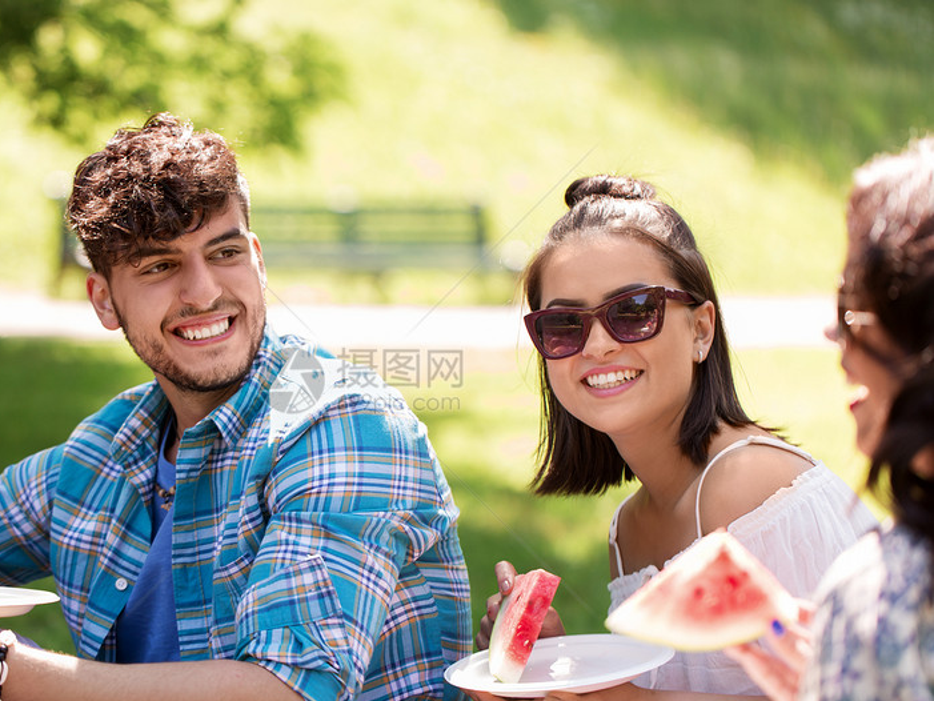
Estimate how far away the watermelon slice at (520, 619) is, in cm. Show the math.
Endpoints: (540, 569), (496, 680)
Actual size ≈ 27.0 cm
Size in pixels = √((540 − 496)² + (680 − 569)²) = 119 px
Focal length ≈ 1220 px
Distance from the camera = focal length × actual size / size in pixels = 1220 × 27.0 / 119 = 276.8 cm
